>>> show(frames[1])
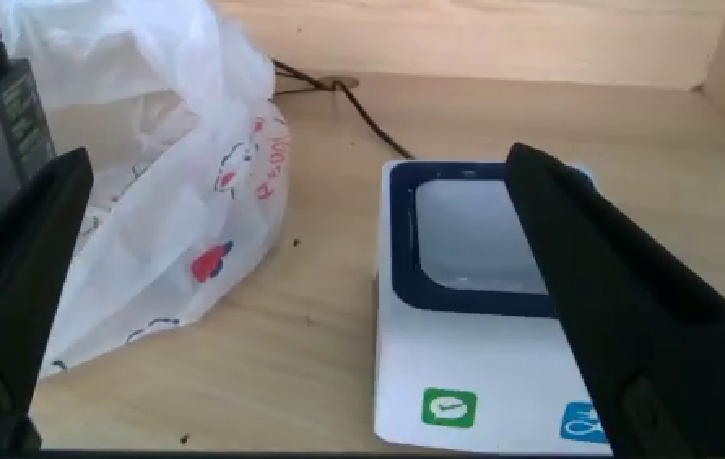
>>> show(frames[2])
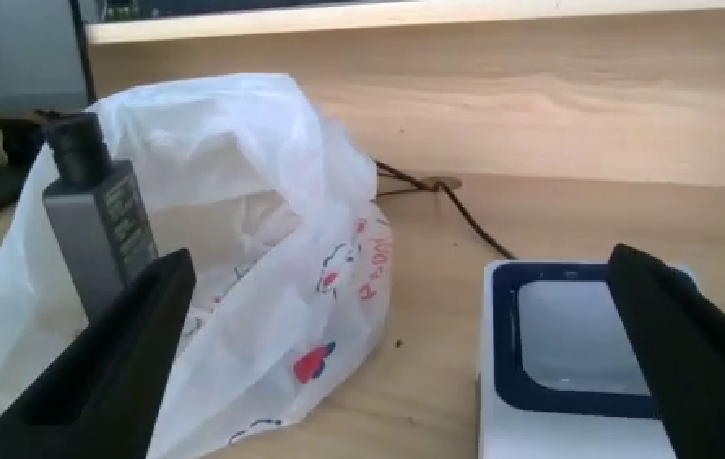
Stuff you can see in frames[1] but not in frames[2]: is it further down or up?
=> Down.
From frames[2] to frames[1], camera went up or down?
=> Down.
